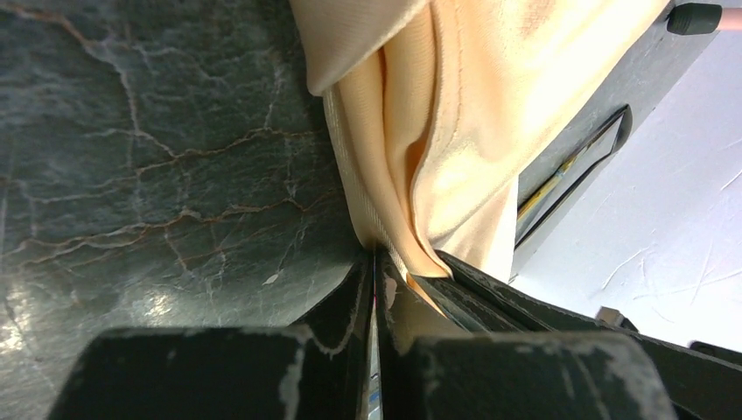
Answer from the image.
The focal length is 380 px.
(1) What is the projected distance from the fingertips to the napkin seen at (455, 131) along the approach direction in centimeters?
Solution: about 0.5 centimeters
(2) Which direction and how far sideways to align the fingertips with the napkin seen at (455, 131) in centimeters?
Solution: right by 2.4 centimeters
